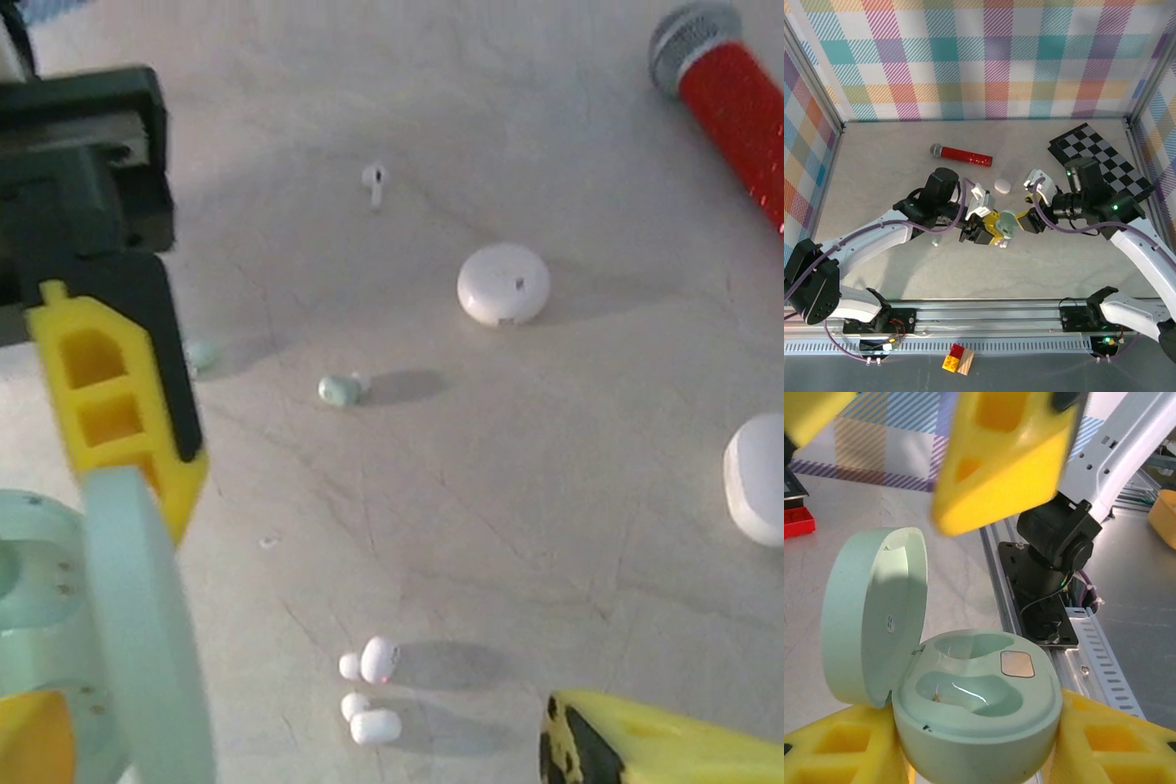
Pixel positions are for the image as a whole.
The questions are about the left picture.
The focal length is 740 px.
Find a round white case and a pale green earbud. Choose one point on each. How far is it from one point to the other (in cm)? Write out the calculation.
Round white case: at (505, 284), depth ≈ 39.4 cm
Pale green earbud: at (341, 389), depth ≈ 39.1 cm
Difference in the image plane ≈ 10.4 cm
Depth difference = 39.4 - 39.1 = 0.3 cm
Straight-line distance = √(difference in the image plane² + depth difference²) = √(10.4² + 0.3²) = 10.4 cm
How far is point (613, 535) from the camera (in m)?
0.345
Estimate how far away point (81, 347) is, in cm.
13.2
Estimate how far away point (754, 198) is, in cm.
40.2
